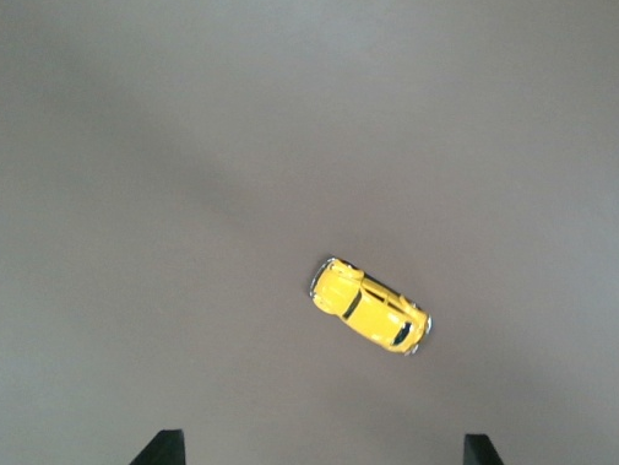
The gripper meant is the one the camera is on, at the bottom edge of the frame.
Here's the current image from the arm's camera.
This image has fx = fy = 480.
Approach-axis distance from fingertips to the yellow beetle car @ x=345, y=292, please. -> The yellow beetle car @ x=345, y=292 is 24.5 centimetres ahead.
